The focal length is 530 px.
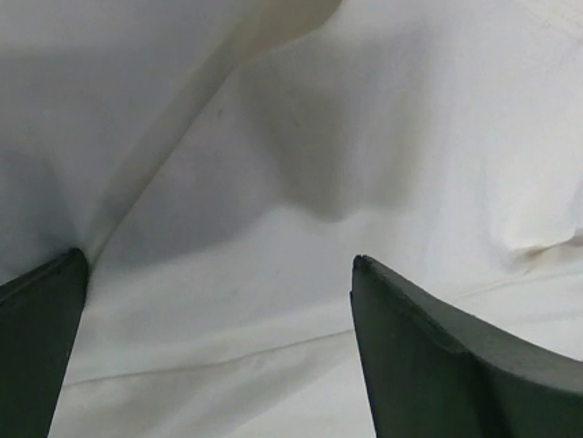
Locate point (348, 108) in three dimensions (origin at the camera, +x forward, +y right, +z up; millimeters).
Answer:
(151, 16, 31)

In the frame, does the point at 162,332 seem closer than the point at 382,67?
No

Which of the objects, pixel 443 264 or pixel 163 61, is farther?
pixel 443 264

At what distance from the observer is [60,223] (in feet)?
0.441

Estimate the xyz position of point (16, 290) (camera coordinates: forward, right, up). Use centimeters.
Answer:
(10.6, -5.7, -1.5)

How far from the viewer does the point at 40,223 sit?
5.20 inches

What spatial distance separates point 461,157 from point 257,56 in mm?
89

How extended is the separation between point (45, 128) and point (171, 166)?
34 mm

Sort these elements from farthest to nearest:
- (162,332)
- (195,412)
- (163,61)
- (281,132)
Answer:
(195,412), (162,332), (281,132), (163,61)

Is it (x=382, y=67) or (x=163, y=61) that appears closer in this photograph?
(x=163, y=61)

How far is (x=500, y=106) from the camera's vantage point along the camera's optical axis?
182mm

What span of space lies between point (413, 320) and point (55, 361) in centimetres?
8.5

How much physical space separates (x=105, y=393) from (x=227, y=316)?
2.02 inches

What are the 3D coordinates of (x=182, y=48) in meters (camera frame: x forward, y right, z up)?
(0.121, -0.025, 0.040)

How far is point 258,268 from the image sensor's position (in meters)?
0.173

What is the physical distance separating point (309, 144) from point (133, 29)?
6.0 cm

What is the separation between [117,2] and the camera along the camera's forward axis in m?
0.108

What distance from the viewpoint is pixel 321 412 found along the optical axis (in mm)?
262

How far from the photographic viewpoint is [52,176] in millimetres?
125

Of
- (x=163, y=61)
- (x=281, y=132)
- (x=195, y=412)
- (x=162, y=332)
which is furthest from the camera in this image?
(x=195, y=412)

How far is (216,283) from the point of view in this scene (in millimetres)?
167

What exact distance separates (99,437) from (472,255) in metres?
0.161

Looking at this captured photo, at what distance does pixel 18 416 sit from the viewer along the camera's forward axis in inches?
4.10
